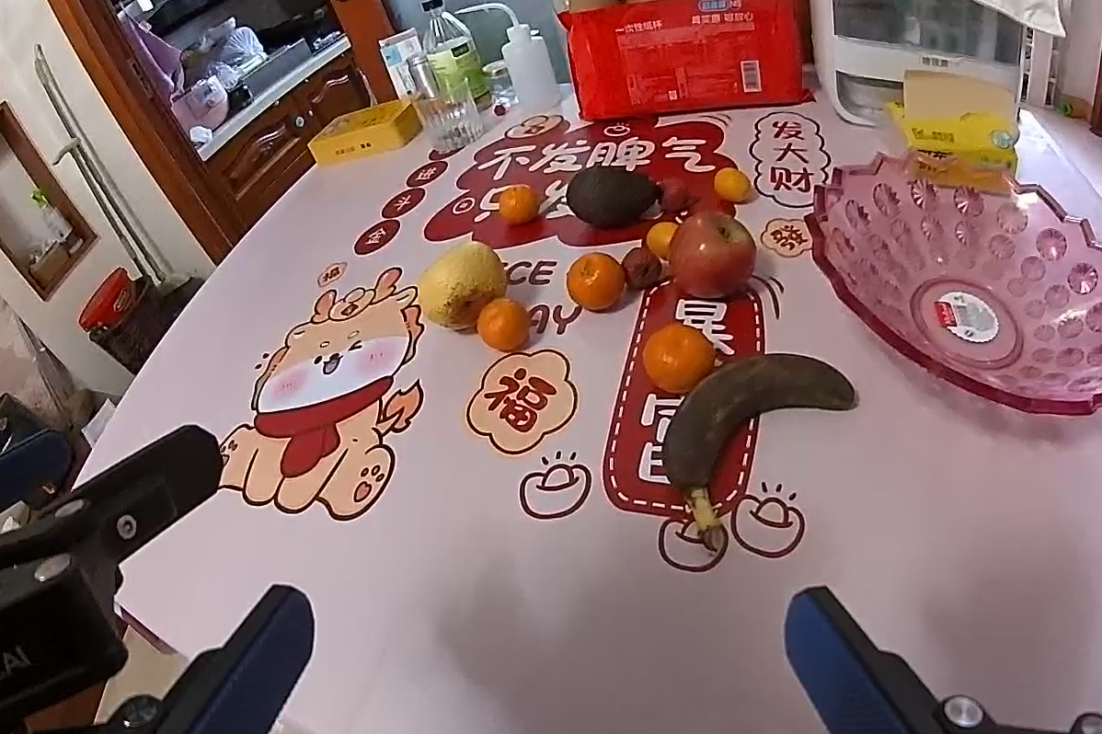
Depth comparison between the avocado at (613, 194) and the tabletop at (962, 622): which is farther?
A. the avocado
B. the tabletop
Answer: A.
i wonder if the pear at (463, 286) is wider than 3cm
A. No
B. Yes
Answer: B.
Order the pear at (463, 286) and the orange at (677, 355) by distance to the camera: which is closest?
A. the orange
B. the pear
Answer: A.
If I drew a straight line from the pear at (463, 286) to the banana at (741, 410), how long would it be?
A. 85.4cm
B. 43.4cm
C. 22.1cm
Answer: C.
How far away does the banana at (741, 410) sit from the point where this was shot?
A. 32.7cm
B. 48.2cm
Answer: A.
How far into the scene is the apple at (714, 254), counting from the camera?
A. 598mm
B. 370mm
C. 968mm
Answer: B.
